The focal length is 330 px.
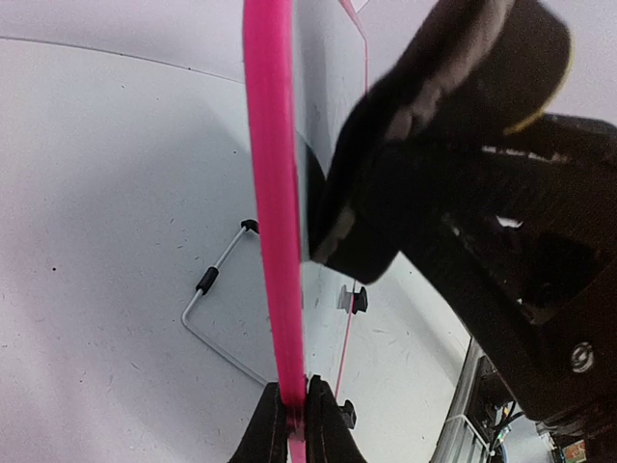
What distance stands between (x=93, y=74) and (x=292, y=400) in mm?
454

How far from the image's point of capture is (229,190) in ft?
1.27

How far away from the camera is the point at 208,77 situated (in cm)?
56.0

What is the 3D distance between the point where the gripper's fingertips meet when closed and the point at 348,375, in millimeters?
248

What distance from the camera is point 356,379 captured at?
31.7 cm

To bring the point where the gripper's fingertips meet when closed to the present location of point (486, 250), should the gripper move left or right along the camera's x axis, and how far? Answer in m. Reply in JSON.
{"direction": "right", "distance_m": 0.033}

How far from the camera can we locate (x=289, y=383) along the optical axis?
0.07 metres

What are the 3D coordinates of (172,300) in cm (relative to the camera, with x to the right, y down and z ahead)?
(-10.2, 5.9, 24.3)

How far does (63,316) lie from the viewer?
17.4 cm

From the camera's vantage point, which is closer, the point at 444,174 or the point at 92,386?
the point at 444,174

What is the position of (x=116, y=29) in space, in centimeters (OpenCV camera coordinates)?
(-29.6, -31.5, 40.5)

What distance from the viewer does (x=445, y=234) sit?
5.5 centimetres

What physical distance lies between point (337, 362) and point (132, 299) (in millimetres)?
209

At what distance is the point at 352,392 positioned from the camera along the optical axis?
0.30 meters

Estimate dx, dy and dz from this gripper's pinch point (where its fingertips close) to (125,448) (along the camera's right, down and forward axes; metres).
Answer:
(-0.106, 0.083, 0.054)

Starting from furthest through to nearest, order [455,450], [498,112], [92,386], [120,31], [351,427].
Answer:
[120,31], [455,450], [351,427], [92,386], [498,112]

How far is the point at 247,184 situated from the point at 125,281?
226 mm

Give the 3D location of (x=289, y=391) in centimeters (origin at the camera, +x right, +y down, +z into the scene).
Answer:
(-0.3, 4.1, 7.4)

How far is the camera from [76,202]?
0.23m

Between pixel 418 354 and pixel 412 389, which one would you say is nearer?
pixel 412 389

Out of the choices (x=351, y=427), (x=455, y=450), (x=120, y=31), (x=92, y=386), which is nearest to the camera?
(x=92, y=386)

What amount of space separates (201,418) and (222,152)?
1.088 ft

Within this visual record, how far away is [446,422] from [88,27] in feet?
2.55

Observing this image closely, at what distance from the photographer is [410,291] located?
531 mm

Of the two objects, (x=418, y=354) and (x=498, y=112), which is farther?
(x=418, y=354)

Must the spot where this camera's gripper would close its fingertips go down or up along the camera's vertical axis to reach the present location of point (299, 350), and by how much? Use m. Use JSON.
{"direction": "up", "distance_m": 0.025}

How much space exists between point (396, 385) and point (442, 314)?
0.867 ft
